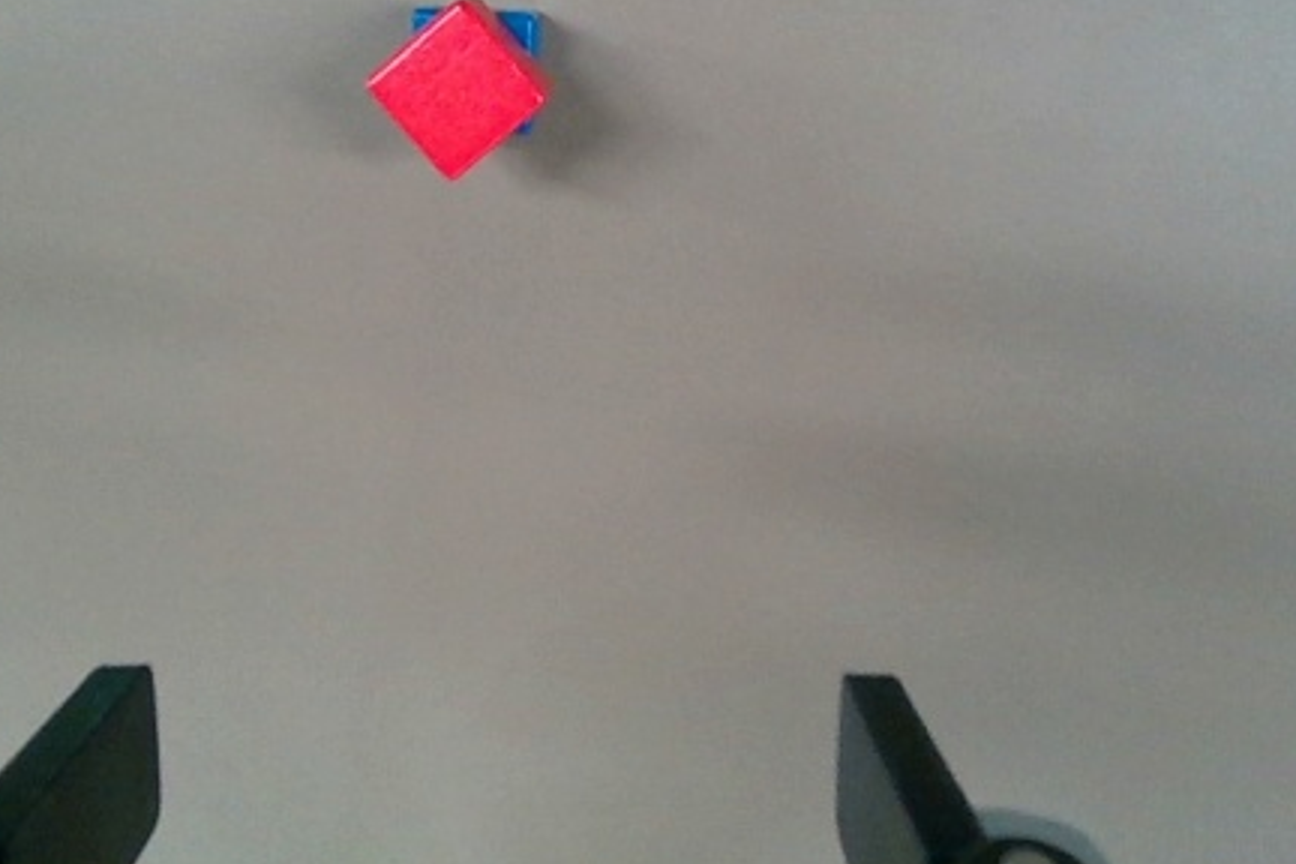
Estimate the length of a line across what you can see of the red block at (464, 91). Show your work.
True span ≈ 5.2 cm
Endpoints: (414, 35), (508, 140)
Span in pixels = √((508 − 414)² + (140 − 35)²) = 141 px
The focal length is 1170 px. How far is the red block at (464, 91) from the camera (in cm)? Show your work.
Depth = focal length × true span / span in pixels = 1170 × 5.2 / 141 = 43.1 cm
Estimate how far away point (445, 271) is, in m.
0.548
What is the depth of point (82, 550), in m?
0.597
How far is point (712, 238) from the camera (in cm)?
53.7
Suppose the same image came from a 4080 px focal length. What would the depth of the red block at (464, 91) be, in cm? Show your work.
Depth = focal length × true span / span in pixels = 4080 × 5.2 / 141 = 150.5 cm
